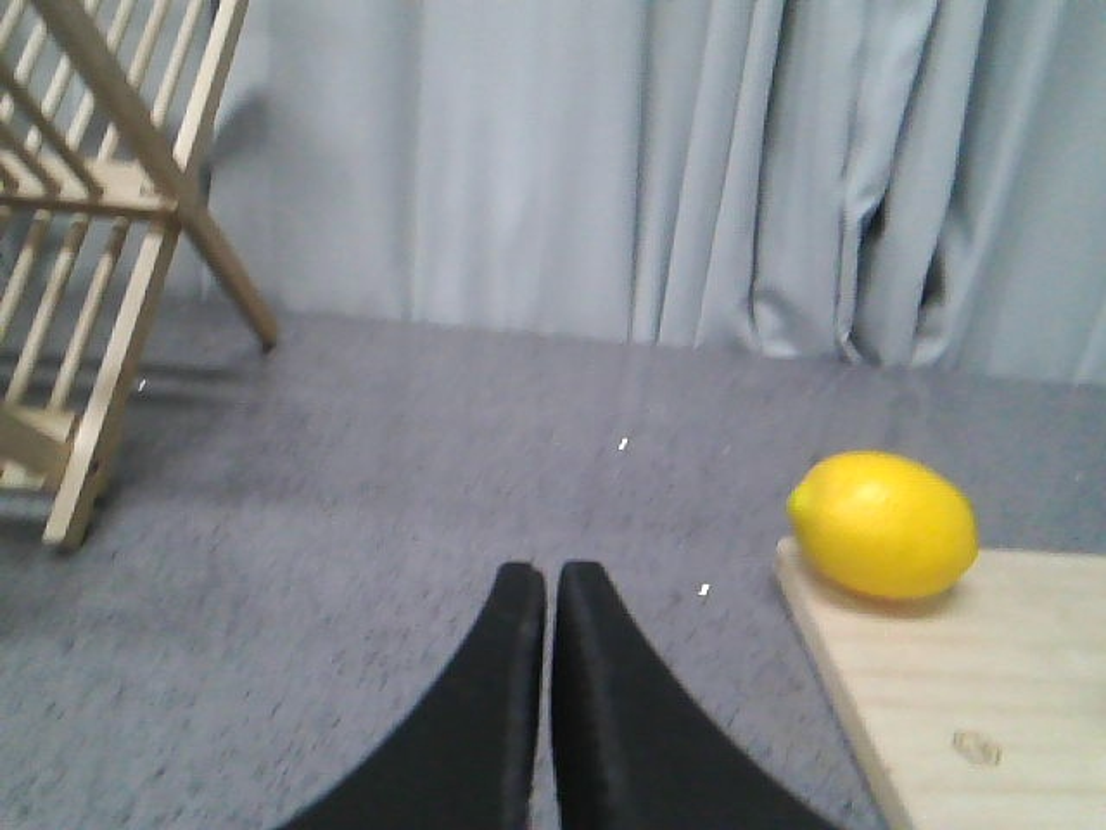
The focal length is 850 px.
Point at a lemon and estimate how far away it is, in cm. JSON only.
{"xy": [885, 526], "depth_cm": 37.2}
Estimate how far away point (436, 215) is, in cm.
73.2
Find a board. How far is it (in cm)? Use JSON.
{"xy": [970, 692], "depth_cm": 35.0}
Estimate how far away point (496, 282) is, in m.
0.750
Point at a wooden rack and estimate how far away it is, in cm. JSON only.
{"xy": [90, 172], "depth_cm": 45.8}
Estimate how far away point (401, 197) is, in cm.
72.4
